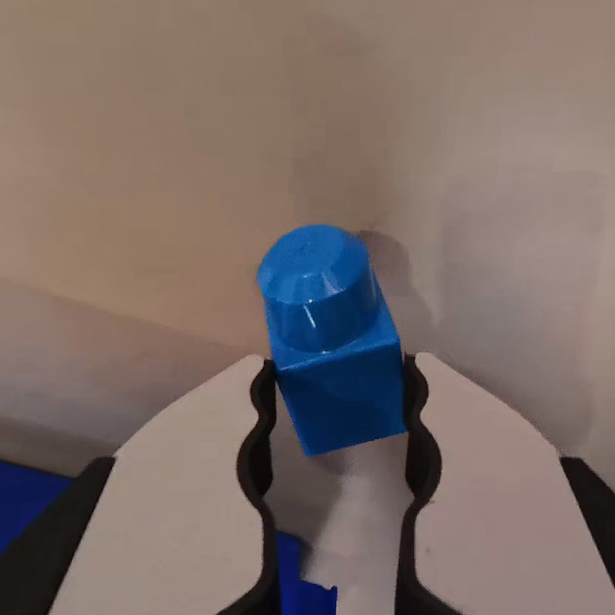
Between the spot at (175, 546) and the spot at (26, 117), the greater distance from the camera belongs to the spot at (26, 117).
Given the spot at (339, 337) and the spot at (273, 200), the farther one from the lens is the spot at (273, 200).
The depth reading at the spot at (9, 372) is 0.222 meters.
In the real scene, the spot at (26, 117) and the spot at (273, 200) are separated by 0.074 meters, point to point.
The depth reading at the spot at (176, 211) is 0.185 meters.
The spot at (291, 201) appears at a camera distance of 0.180 meters.
